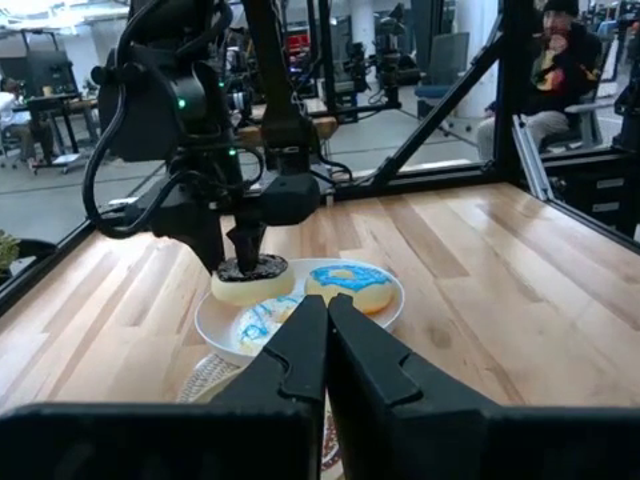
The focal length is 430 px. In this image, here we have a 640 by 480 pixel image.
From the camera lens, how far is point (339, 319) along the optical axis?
88 millimetres

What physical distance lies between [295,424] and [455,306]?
421mm

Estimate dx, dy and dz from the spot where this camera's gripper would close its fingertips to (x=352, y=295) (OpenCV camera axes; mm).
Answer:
(25, 28, 271)

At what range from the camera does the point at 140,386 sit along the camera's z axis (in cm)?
35.5

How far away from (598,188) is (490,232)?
0.351 meters

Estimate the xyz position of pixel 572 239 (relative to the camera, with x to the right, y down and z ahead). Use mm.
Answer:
(306, -1, 542)

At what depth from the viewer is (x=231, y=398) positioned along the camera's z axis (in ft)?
0.189

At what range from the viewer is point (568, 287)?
0.444 metres

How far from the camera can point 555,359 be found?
13.71 inches

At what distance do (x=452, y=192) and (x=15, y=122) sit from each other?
180.82 inches

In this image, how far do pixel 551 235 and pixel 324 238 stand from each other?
0.948 feet

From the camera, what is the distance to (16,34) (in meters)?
3.779

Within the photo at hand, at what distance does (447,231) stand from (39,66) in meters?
4.692

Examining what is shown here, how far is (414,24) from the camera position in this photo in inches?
160.73

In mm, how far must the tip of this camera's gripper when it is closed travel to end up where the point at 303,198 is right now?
268

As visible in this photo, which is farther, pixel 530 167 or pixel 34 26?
pixel 34 26

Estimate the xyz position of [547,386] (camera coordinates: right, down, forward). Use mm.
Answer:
(165, 106, 322)

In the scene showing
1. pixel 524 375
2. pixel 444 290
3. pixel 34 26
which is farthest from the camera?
pixel 34 26

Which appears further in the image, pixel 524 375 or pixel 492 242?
pixel 492 242

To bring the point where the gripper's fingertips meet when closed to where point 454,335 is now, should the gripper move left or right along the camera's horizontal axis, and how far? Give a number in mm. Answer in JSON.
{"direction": "right", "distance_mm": 115}

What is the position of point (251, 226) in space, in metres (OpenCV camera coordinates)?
(-0.063, -0.013, 0.390)

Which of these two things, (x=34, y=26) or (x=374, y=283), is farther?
(x=34, y=26)

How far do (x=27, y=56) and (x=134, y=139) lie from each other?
15.425ft

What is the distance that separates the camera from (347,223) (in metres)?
0.662

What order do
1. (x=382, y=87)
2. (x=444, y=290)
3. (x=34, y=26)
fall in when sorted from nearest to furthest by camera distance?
(x=444, y=290) → (x=382, y=87) → (x=34, y=26)

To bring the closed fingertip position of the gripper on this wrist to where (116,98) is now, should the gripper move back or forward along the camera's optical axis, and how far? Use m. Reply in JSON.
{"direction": "forward", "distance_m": 0.186}

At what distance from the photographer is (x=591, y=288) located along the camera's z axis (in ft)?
1.435
